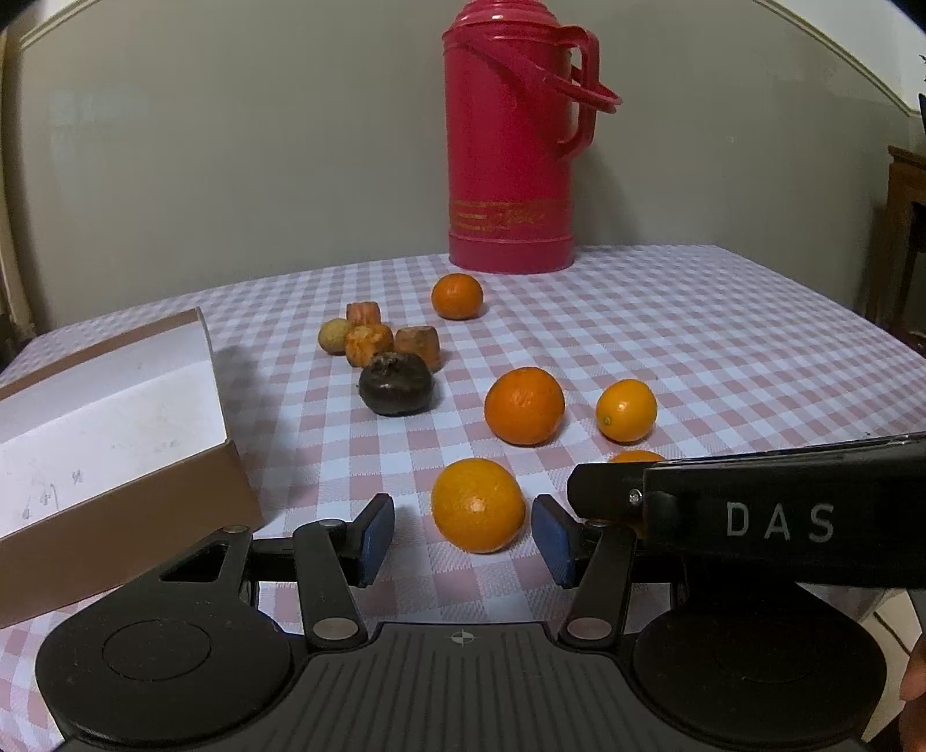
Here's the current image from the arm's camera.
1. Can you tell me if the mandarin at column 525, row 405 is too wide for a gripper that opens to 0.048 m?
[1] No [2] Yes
[1]
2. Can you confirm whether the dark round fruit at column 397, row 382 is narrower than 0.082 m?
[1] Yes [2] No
[1]
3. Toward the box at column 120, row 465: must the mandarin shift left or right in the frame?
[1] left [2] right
[1]
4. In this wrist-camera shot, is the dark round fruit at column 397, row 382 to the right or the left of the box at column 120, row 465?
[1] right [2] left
[1]
